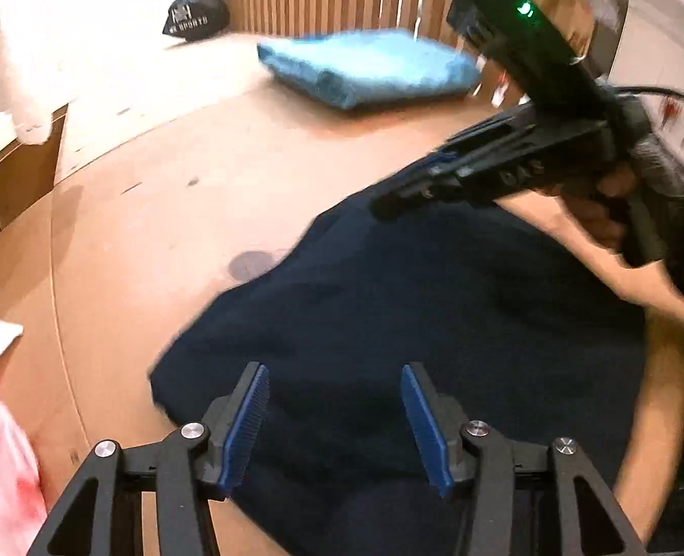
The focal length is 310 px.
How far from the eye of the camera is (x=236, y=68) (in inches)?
19.94

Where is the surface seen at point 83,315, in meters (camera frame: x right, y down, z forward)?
(-0.203, 0.029, 0.182)

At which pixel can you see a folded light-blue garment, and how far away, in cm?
[366, 68], 35.3 cm

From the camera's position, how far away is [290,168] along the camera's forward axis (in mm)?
287

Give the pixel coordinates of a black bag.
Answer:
(195, 11)

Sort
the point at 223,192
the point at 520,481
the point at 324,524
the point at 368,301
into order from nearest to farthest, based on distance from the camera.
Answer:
the point at 520,481
the point at 324,524
the point at 368,301
the point at 223,192

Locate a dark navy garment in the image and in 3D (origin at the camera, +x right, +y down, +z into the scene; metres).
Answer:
(417, 323), at (0.046, 0.028, 0.186)

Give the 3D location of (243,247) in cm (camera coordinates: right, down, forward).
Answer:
(-7.4, -2.3, 22.7)

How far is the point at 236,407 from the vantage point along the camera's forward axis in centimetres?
8.4

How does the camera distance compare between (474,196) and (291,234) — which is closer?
(474,196)

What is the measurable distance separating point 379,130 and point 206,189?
0.209 metres

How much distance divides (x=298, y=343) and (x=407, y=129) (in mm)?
298

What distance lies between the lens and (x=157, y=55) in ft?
2.343

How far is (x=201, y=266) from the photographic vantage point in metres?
0.215

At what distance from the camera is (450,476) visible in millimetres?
60

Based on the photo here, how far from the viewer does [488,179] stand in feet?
0.450

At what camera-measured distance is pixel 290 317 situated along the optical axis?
0.183 m

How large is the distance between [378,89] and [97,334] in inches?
16.11

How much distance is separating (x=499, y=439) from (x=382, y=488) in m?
0.096

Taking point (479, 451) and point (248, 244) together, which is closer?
point (479, 451)

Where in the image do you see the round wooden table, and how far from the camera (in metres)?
(136,225), 0.239 metres
